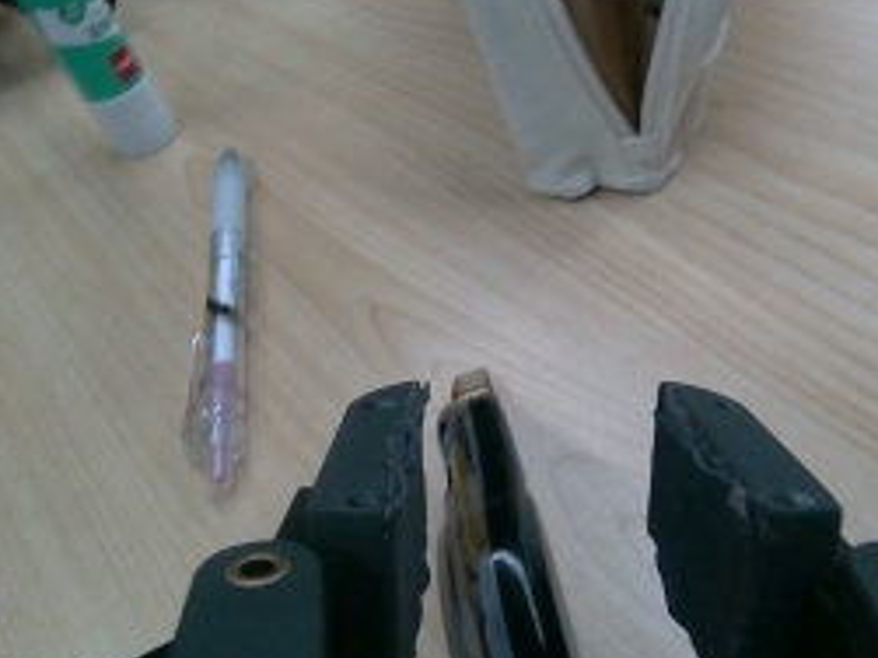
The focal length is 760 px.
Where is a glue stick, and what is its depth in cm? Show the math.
Pixel: (131, 106)
Endpoints: (70, 74), (125, 36)
Span in the image = sqrt((125 - 70)^2 + (74 - 36)^2) = 67 px
Physical span: about 2.4 cm
Distance from the camera = focal length * physical span / span in the image = 760 * 2.4 / 67 = 27.2 cm
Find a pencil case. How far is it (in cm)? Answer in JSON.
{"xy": [599, 47], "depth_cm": 18.9}
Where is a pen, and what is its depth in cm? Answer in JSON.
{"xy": [215, 435], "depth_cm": 19.2}
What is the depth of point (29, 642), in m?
0.17
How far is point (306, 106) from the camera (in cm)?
29.6
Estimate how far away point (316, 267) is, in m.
0.23
